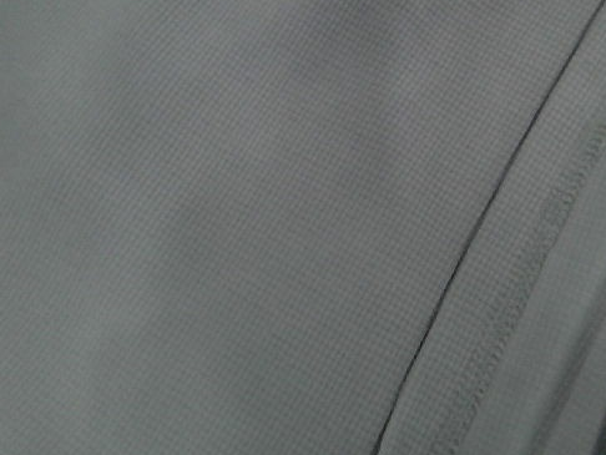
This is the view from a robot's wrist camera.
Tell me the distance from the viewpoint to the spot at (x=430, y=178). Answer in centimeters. The spot at (x=430, y=178) sits about 17.9 cm away.
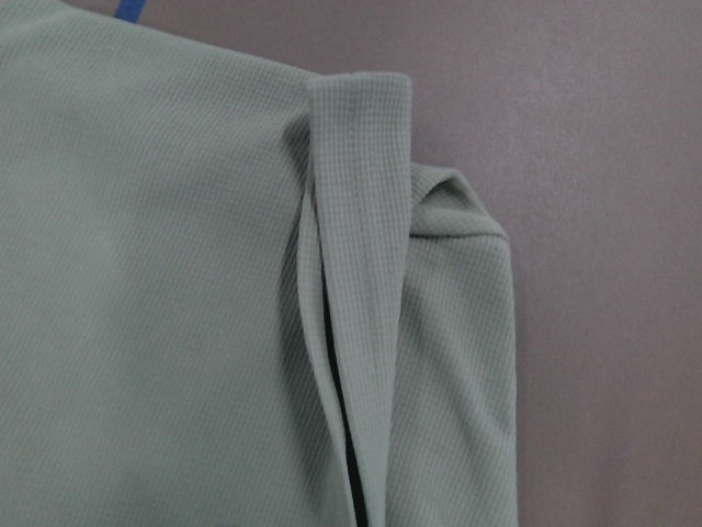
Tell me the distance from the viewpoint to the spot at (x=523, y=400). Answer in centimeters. The spot at (x=523, y=400) sits about 18.9 cm away.
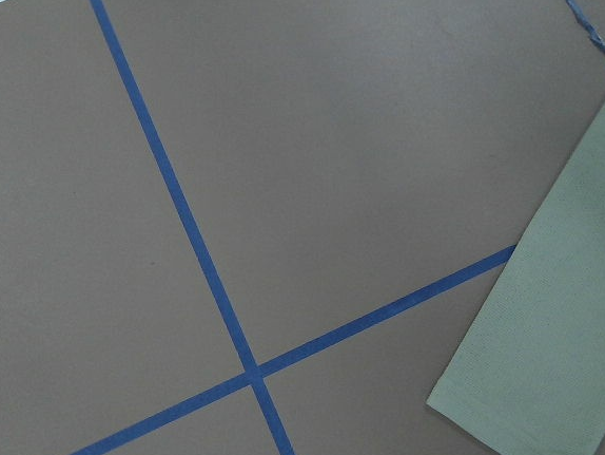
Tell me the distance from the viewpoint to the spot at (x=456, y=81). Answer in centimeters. The spot at (x=456, y=81) sits about 43.7 cm away.
